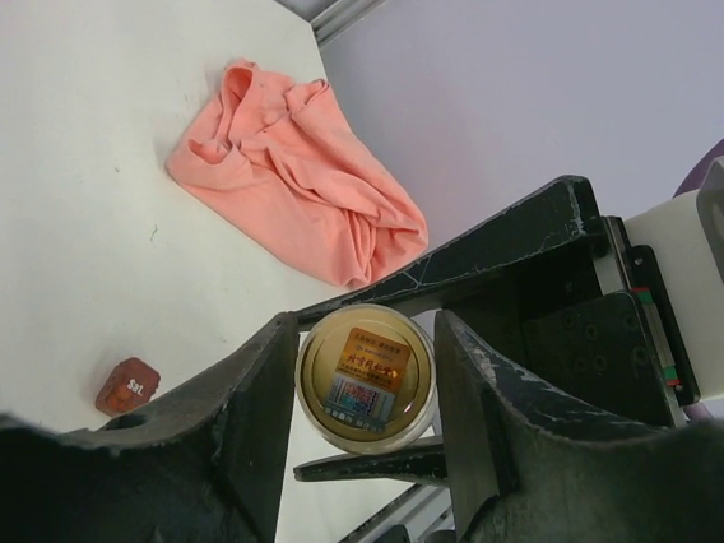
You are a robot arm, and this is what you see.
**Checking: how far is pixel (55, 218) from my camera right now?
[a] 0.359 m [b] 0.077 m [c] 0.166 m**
[a] 0.359 m

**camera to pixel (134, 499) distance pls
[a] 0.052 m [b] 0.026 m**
[a] 0.052 m

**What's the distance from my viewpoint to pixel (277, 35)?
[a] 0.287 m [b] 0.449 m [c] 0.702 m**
[c] 0.702 m

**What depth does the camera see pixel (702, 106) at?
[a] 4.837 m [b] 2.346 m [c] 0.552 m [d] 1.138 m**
[c] 0.552 m

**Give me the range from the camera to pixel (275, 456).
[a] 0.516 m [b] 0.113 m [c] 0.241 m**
[b] 0.113 m

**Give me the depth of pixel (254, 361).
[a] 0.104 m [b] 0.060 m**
[a] 0.104 m

